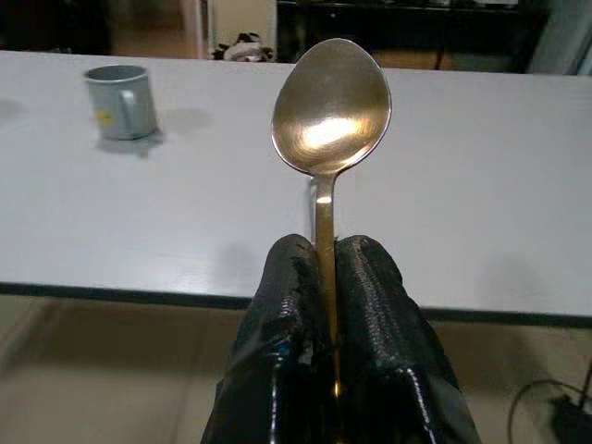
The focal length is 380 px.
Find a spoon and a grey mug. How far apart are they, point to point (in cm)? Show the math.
Spoon: pixel (331, 113), depth ≈ 12.6 cm
Grey mug: pixel (117, 87), depth ≈ 44.5 cm
Gap in the image plane ≈ 25.3 cm
Depth gap = 44.5 - 12.6 = 31.9 cm
Straight-line distance = √(gap in the image plane² + depth gap²) = √(25.3² + 31.9²) = 40.7 cm
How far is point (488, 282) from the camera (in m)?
0.302
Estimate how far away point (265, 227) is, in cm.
35.3
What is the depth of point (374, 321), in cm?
6.5
